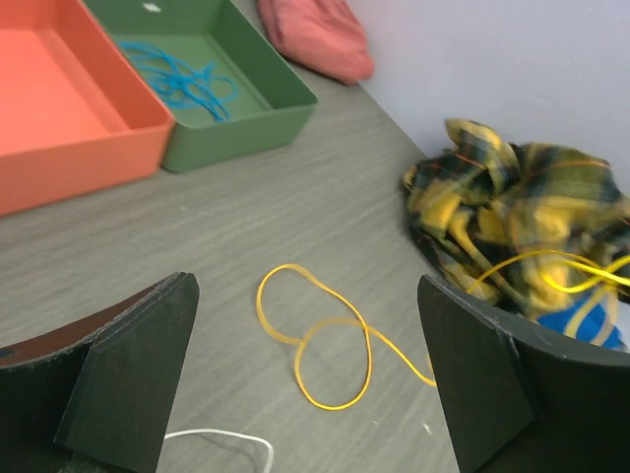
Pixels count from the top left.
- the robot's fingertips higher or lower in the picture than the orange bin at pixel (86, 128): Lower.
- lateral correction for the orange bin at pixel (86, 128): Left.
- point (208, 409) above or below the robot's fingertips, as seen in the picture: Below.
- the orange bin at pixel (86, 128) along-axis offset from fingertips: 7.9in.
